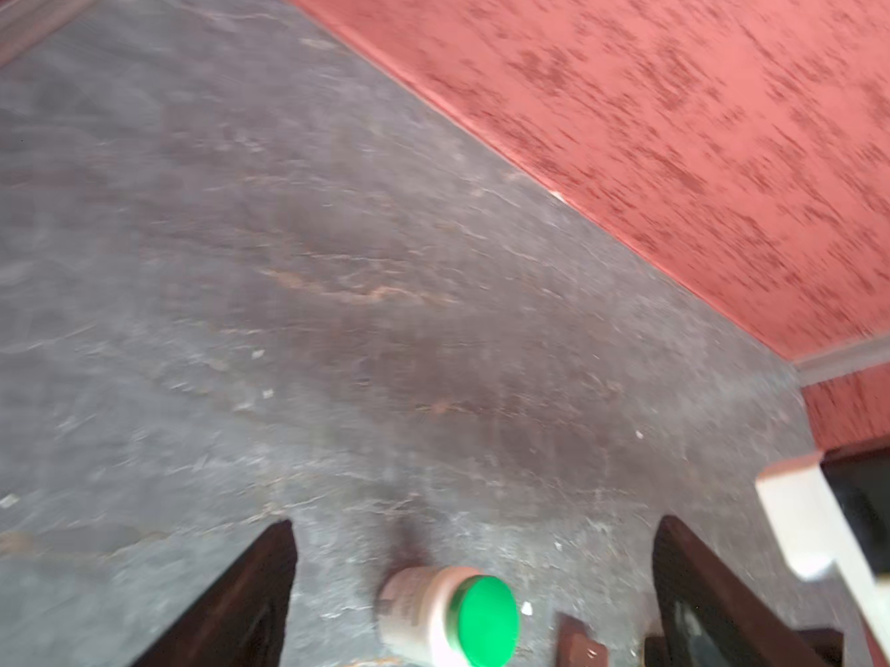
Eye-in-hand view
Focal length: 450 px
fingers to the white bottle forward along the gripper's axis = 87 mm
the white bottle left-right relation to gripper = Left
offset to the green cap, gripper frame = Right: 8 mm, then down: 169 mm, then forward: 84 mm
